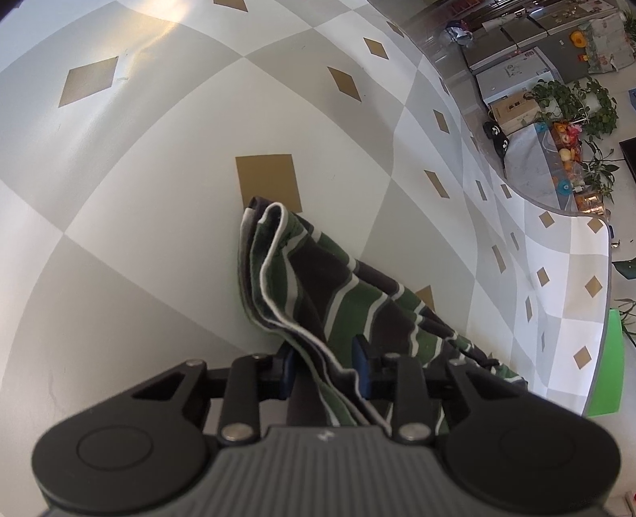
What's the depth to the striped garment @ (347,294)?
=> 18.9 cm
What's the depth to the spot at pixel (194,203)?
=> 15.4 cm
What's the depth to the cloth @ (315,281)?
=> 18.3 cm
What's the depth to the spot at pixel (459,209)?
=> 38.0 cm
What's the depth to the spot at pixel (405,112)?
=> 37.5 cm
What's the depth to the spot at pixel (138,60)?
=> 16.0 cm
Taking depth into account, what's the distance between the cloth @ (315,281) and the striped garment @ (347,294)?
=> 2.3 cm
In this picture, how far from the camera is the spot at pixel (503,151)?
=> 168.8 cm
